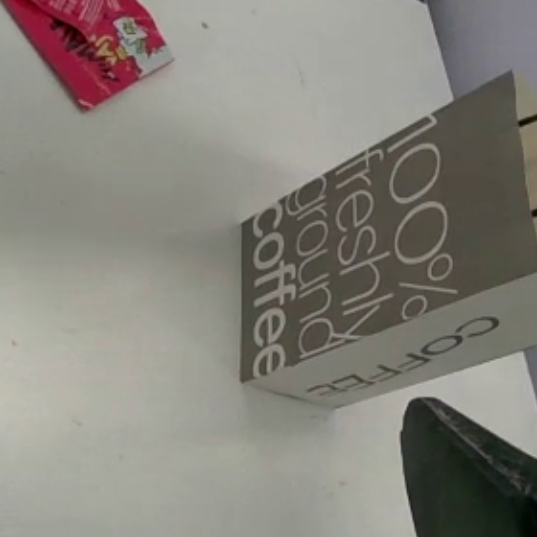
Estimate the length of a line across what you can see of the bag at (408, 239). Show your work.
Actual size ≈ 14.9 cm
Edge pixels: (378, 144), (451, 370)
Size in pixels = sqrt((451 - 378)^2 + (370 - 144)^2) = 237 px
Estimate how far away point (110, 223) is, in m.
0.484
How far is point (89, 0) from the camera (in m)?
0.512
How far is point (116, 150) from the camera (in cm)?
50.7
